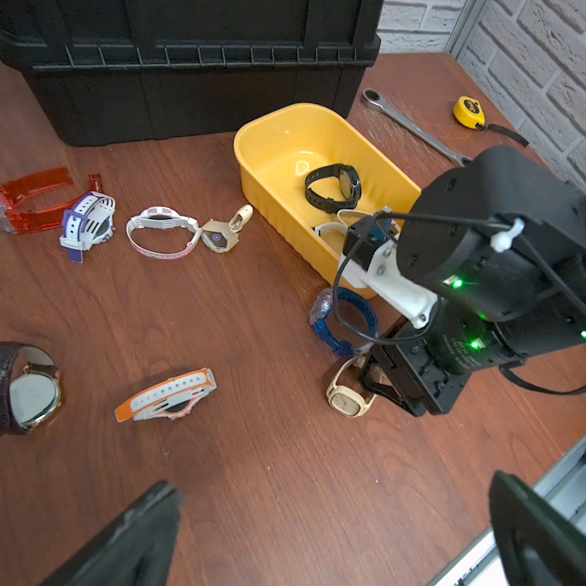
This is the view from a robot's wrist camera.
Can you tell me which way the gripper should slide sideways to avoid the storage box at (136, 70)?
right
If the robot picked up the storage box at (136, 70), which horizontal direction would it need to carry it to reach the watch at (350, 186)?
right
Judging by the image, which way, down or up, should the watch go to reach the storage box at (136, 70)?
up
